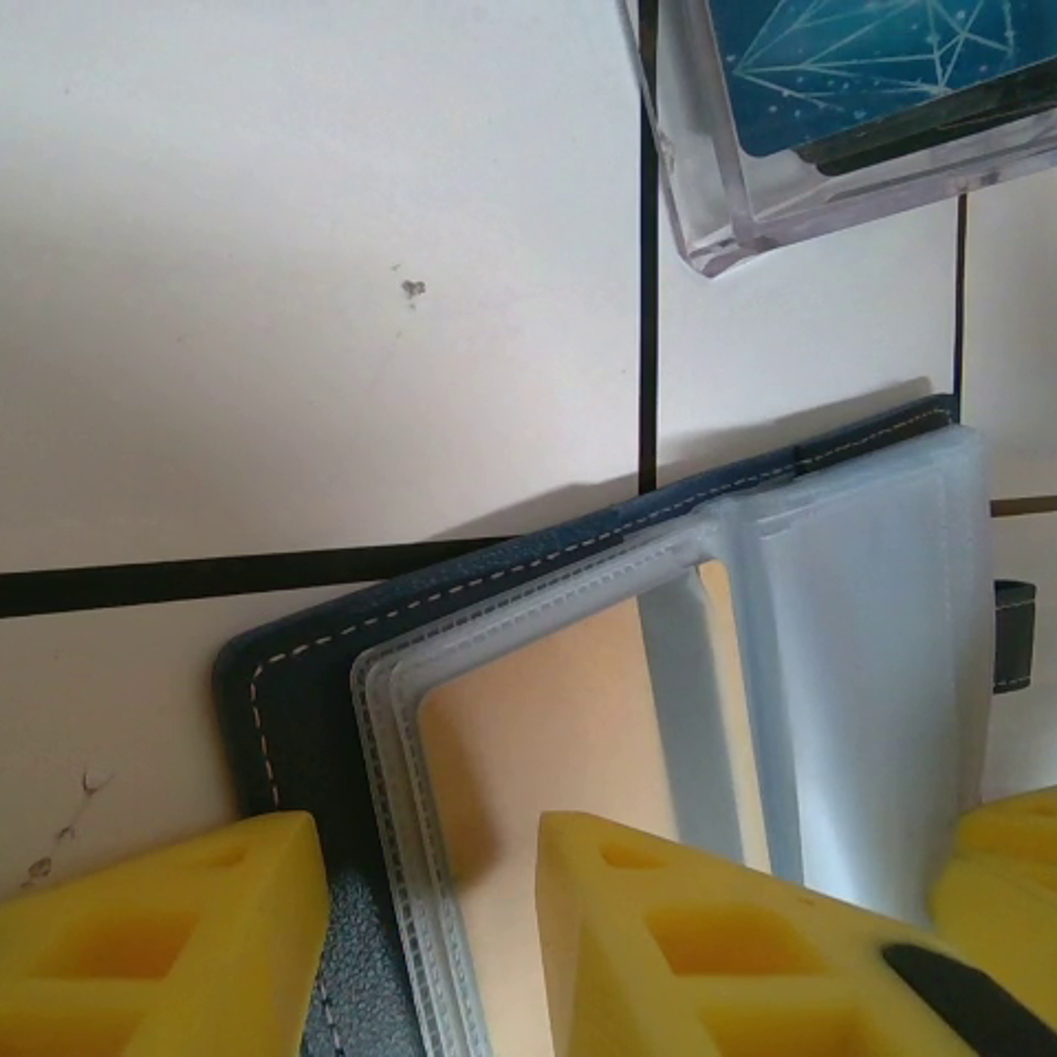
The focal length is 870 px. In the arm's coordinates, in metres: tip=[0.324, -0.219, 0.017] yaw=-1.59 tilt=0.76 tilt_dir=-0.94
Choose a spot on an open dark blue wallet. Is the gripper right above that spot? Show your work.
Open dark blue wallet: at (287, 705)
Where the gripper would land: (414, 846)
Gap right in the image ≈ -0.013 m
Gap up in the image ≈ 0.017 m
Image right, in the arm's axes = (cos(yaw), sin(yaw)) = (cos(-1.59), sin(-1.59)) = (-0.019, -1.000)
Image up, in the arm's axes = (-sin(yaw), cos(yaw)) = (1.000, -0.019)
Move = gap right × image right + gap up × image up = -0.013 × (-0.019, -1.000) + 0.017 × (1.000, -0.019) = (0.017, 0.013) m
Target = tip + move = (0.324, -0.219) + (0.017, 0.013) = (0.341, -0.206) m
Length of the move = √(0.017² + 0.013²) = 0.021 m
Lined up (within 0.02 m)? 0.021 ≥ 0.02, so no
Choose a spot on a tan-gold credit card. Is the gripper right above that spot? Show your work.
Tan-gold credit card: at (558, 727)
Where the gripper would land: (414, 846)
Gap right in the image ≈ 0.022 m
Gap up in the image ≈ 0.010 m
Image right, in the arm's axes = (cos(yaw), sin(yaw)) = (cos(-1.59), sin(-1.59)) = (-0.019, -1.000)
Image up, in the arm's axes = (-sin(yaw), cos(yaw)) = (1.000, -0.019)
Move = gap right × image right + gap up × image up = 0.022 × (-0.019, -1.000) + 0.010 × (1.000, -0.019) = (0.010, -0.022) m
Target = tip + move = (0.324, -0.219) + (0.010, -0.022) = (0.334, -0.241) m
Length of the move = √(0.010² + (-0.022)²) = 0.024 m
Lined up (within 0.02 m)? 0.024 ≥ 0.02, so no
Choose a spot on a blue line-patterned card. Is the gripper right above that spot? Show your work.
Blue line-patterned card: at (877, 67)
Where the gripper would land: (414, 846)
Gap right in the image ≈ 0.059 m
Gap up in the image ≈ 0.094 m
Image right, in the arm's axes = (cos(yaw), sin(yaw)) = (cos(-1.59), sin(-1.59)) = (-0.019, -1.000)
Image up, in the arm's axes = (-sin(yaw), cos(yaw)) = (1.000, -0.019)
Move = gap right × image right + gap up × image up = 0.059 × (-0.019, -1.000) + 0.094 × (1.000, -0.019) = (0.093, -0.061) m
Target = tip + move = (0.324, -0.219) + (0.093, -0.061) = (0.417, -0.280) m
Length of the move = √(0.093² + (-0.061)²) = 0.111 m
Lined up (within 0.02 m)? 0.111 ≥ 0.02, so no
